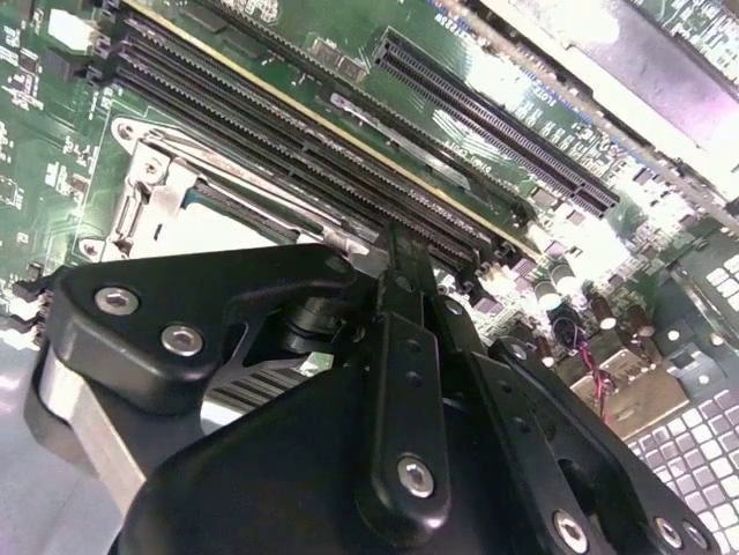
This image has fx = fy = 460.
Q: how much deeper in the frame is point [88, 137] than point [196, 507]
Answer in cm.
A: approx. 10.2 centimetres
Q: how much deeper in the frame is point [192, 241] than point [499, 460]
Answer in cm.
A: approx. 9.4 centimetres
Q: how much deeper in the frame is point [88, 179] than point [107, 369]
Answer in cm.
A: approx. 9.8 centimetres
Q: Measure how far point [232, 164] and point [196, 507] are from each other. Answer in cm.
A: approx. 12.4 centimetres
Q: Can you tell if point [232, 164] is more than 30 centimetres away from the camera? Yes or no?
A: no
